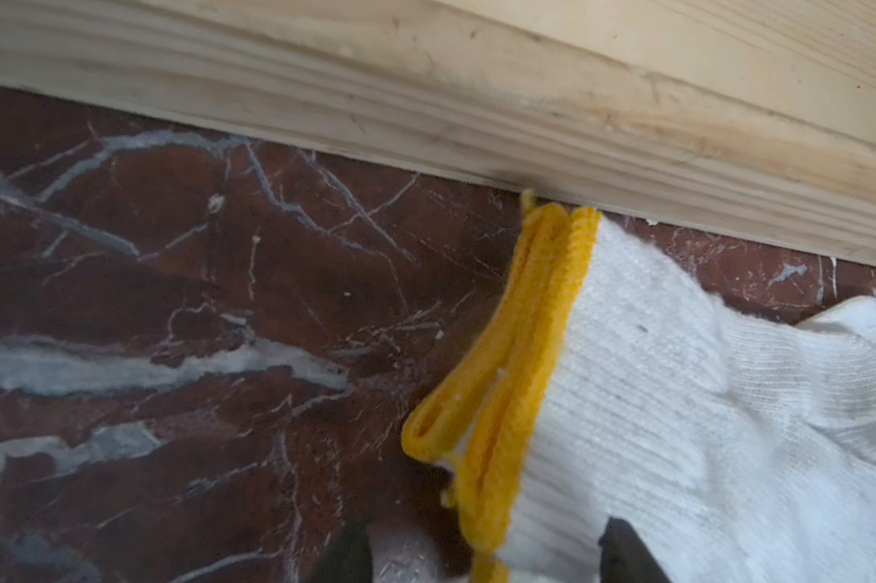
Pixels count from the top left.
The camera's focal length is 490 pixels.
Determine the axial distance between the fingertips and the gloves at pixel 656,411. Give it in m. Digits only.
Answer:
0.026
Work out how far left or right the gloves is from the claw. Give it in m.
Answer:
0.040 to the right
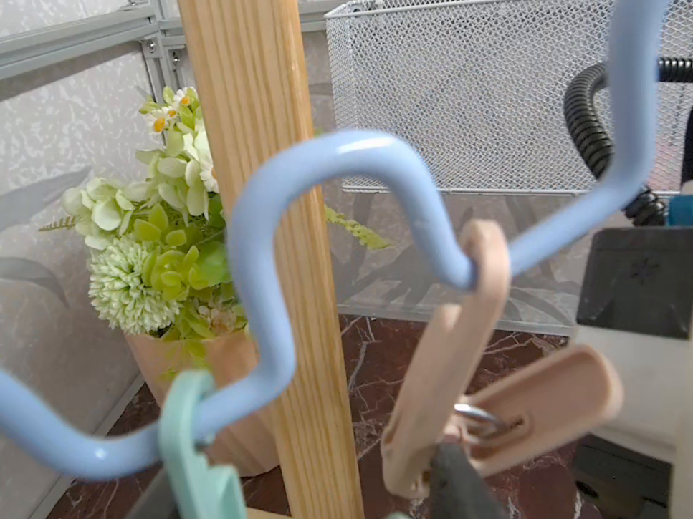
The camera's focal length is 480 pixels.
Work out how far left or right the teal clip at pixel 219,506 is from the claw. Give it in m.
Answer:
0.016 to the left
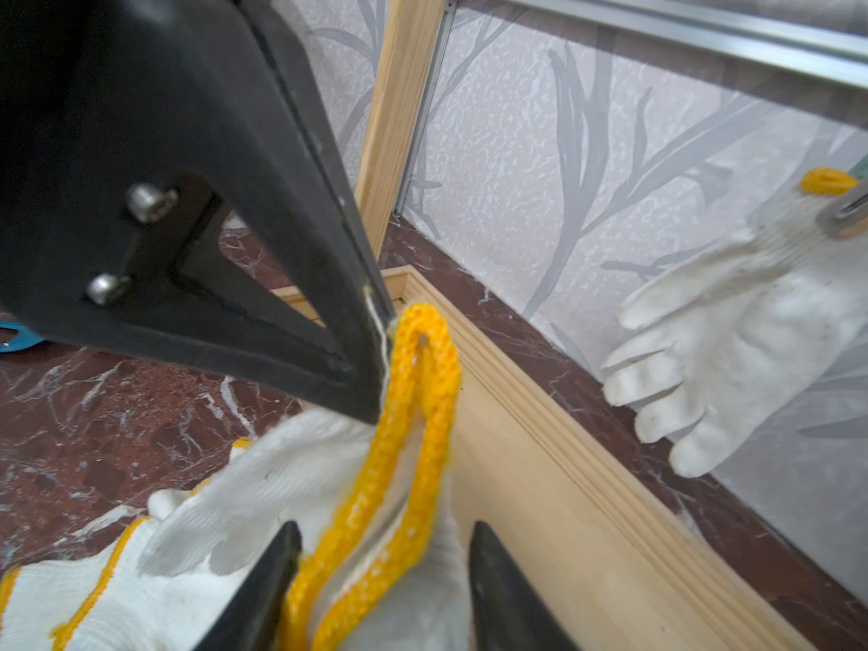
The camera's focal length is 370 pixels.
Work out how far left or right the yellow cuff at pixel 414,421 is from the claw. Give it in m.
Answer:
0.006 to the right
